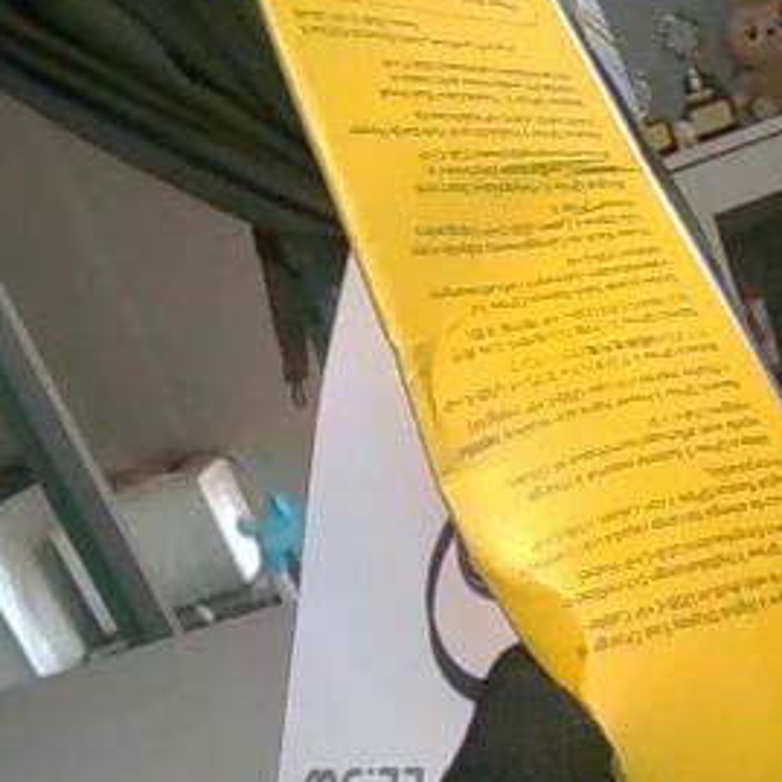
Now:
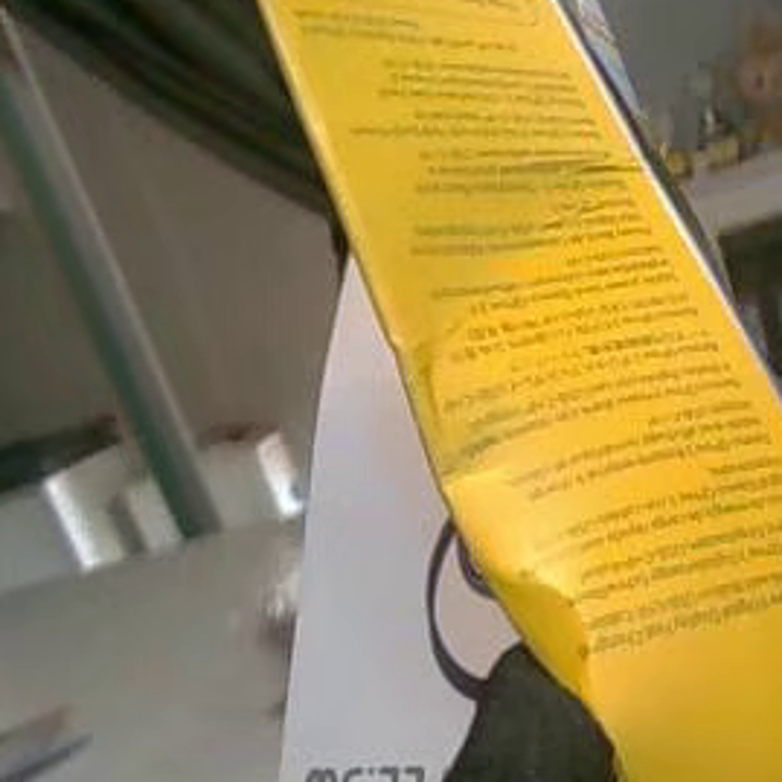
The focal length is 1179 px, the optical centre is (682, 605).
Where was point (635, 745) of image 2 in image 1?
moved
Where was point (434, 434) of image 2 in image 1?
moved
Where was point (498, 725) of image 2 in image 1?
on the gripper
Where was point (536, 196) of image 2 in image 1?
moved
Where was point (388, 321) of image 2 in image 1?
moved
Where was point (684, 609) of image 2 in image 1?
moved
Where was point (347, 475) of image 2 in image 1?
moved
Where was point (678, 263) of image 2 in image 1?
moved
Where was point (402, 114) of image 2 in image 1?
moved
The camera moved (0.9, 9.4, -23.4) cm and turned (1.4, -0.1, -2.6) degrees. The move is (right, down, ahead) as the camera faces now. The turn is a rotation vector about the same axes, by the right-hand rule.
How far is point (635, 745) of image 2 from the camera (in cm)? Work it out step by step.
In image 1: it moved, so can't triangulate
Estimated depth ≈ 10.0 cm
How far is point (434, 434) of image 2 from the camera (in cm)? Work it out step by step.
In image 1: it moved, so can't triangulate
Estimated depth ≈ 11.4 cm
